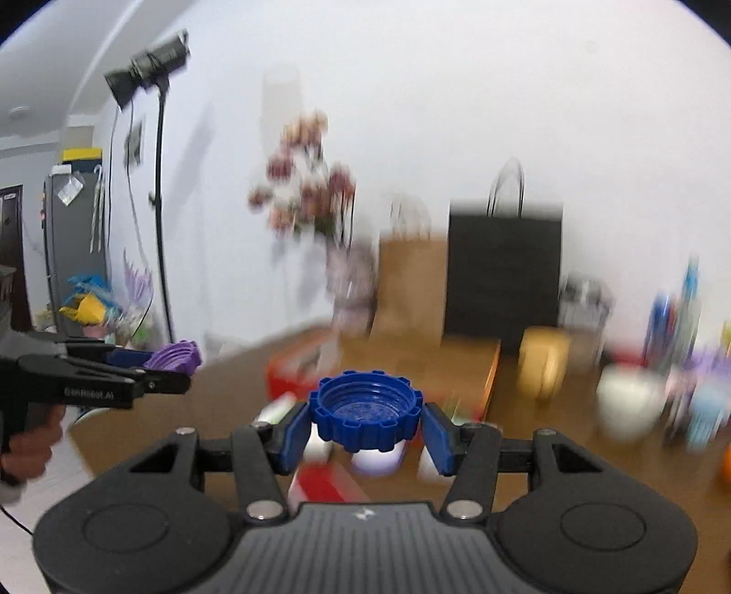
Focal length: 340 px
Pick the nearer of the spot at (608, 236) and the spot at (632, 391).
1: the spot at (632, 391)
2: the spot at (608, 236)
1: the spot at (632, 391)
i need the depth for the spot at (576, 425)
1: 21 cm
2: 43 cm
2: 43 cm
Please report the distance between the lens and the spot at (483, 404).
1: 38 cm
2: 74 cm
1: 38 cm
Give the depth of the spot at (562, 369) relative to the camera.
1: 100 cm
2: 52 cm
2: 52 cm
Is the spot at (126, 309) farther from the camera than the spot at (211, 230), or is it the other way around?
1: the spot at (126, 309)
2: the spot at (211, 230)
1: the spot at (126, 309)
Work out how far the spot at (211, 230) is from the spot at (576, 425).
1: 223 cm
2: 140 cm
2: 140 cm
